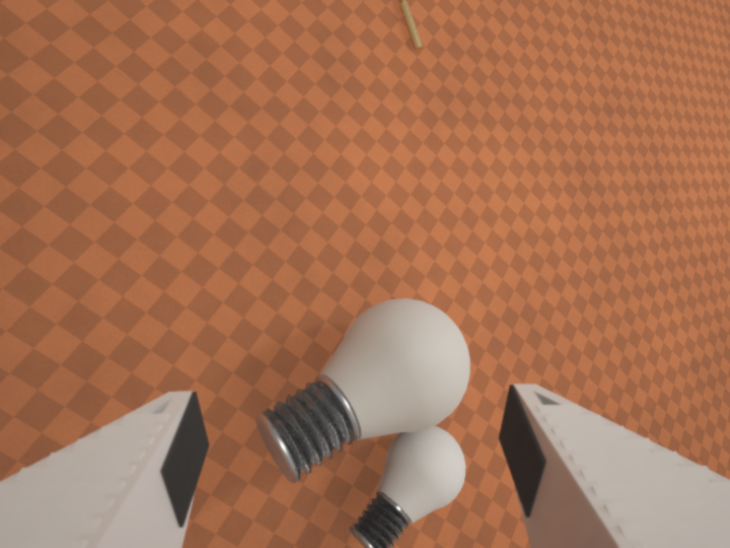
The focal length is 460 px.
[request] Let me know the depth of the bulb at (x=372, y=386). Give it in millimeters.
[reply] Its depth is about 151 millimeters.
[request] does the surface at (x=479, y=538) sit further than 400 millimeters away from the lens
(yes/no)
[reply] no
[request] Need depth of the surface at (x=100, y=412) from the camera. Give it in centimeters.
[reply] Roughly 15.2 centimeters from the viewpoint.
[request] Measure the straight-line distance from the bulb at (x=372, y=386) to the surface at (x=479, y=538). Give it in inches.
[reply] Roughly 4.3 inches.
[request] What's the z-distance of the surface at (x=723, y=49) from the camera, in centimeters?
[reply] Roughly 38.8 centimeters.
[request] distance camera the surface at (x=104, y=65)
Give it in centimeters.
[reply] Somewhere near 17.1 centimeters.
